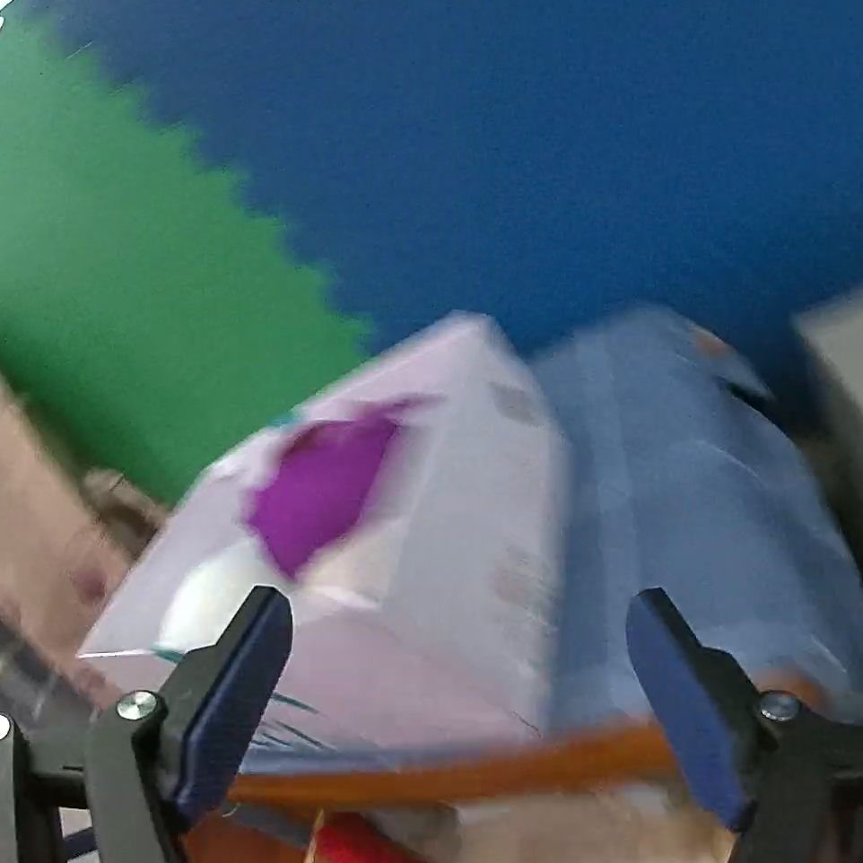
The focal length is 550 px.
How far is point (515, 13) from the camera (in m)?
0.358
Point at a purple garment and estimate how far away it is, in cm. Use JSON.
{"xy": [314, 500], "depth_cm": 32.1}
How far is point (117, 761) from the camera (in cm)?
6.1
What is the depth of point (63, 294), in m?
0.620
